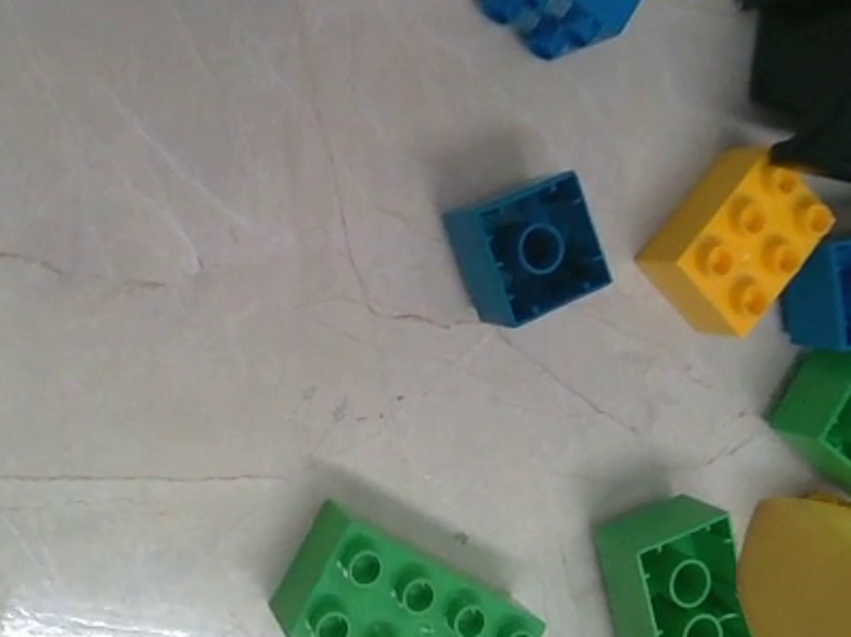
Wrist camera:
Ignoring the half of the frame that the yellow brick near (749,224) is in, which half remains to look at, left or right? left
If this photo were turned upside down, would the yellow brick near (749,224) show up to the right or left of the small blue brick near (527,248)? left
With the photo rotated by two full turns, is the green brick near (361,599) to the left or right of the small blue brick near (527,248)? left
